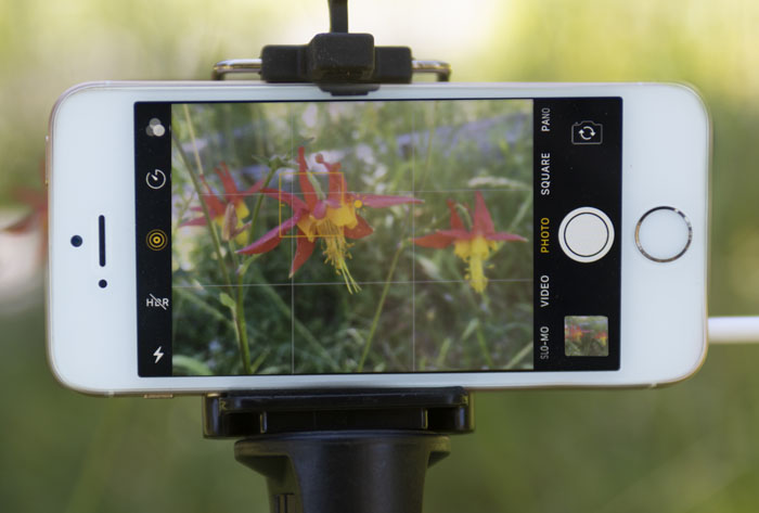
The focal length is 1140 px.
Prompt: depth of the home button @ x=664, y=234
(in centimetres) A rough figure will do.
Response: around 22cm

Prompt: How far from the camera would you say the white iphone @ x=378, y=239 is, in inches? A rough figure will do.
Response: around 8in

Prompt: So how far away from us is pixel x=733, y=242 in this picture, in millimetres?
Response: around 277mm

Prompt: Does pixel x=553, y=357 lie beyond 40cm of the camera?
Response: no

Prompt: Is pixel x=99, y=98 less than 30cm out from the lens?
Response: yes

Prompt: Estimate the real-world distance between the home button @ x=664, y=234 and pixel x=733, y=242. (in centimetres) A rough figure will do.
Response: around 7cm

